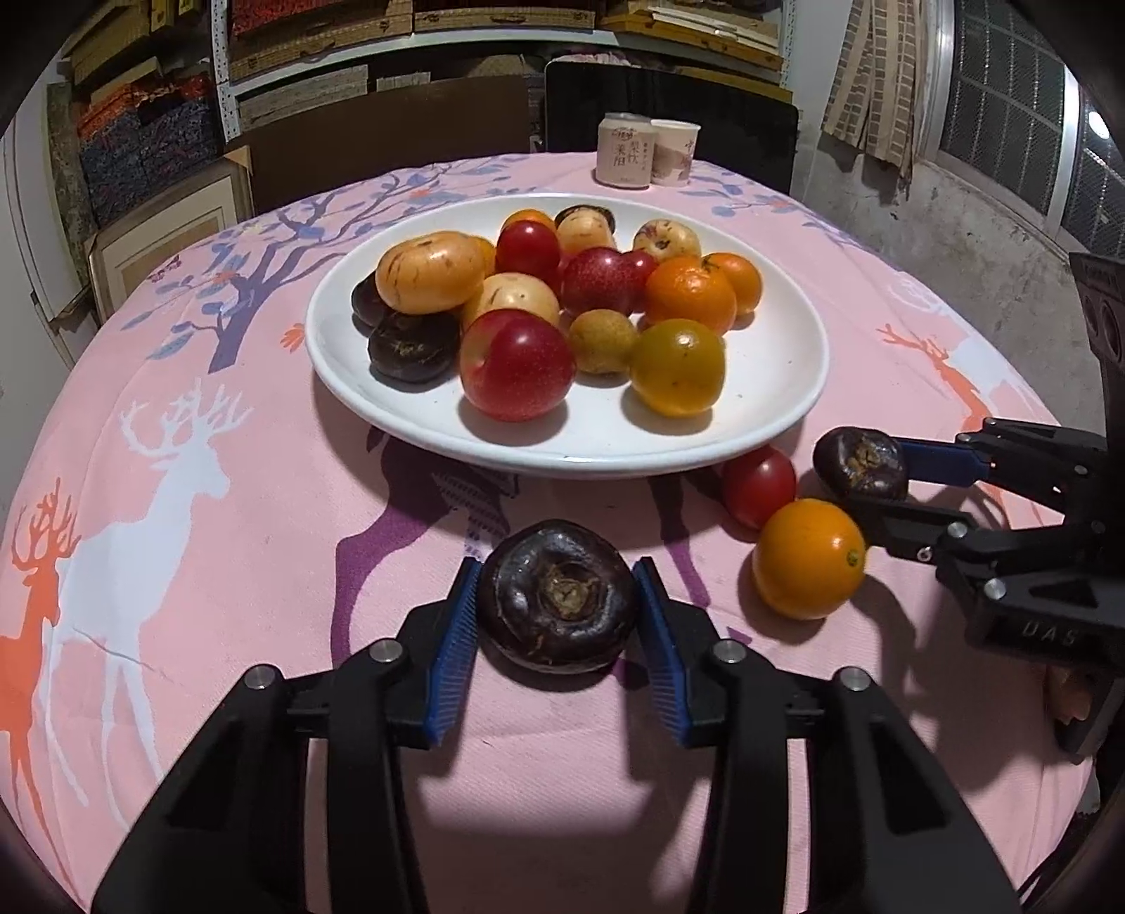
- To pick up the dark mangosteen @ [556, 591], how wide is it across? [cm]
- Approximately 4.1 centimetres
